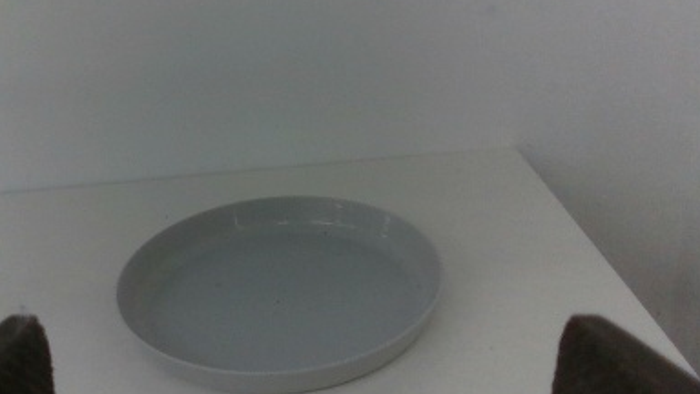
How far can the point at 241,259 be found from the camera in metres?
0.519

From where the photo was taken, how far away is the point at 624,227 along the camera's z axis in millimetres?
732

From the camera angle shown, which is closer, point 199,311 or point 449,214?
point 199,311

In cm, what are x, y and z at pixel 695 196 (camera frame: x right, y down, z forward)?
(27.5, -0.2, 70.1)

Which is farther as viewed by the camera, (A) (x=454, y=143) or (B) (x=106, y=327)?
(A) (x=454, y=143)

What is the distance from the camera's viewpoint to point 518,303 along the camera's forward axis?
0.488 meters

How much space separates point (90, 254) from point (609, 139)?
16.51 inches

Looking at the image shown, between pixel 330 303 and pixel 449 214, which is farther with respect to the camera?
pixel 449 214

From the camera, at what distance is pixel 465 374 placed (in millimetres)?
432

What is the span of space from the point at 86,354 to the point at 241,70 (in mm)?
265

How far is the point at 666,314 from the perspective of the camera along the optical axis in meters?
0.773

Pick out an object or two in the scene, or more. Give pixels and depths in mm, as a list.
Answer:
- grey bowl (281, 292): 489 mm

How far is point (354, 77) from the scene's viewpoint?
2.091ft

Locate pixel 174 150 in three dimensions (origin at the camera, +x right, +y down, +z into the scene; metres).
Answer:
(-0.139, -0.037, 0.644)

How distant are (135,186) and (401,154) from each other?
0.214 meters

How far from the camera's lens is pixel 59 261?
1.737ft

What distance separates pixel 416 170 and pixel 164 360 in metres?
0.294

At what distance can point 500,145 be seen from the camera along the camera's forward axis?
682 millimetres
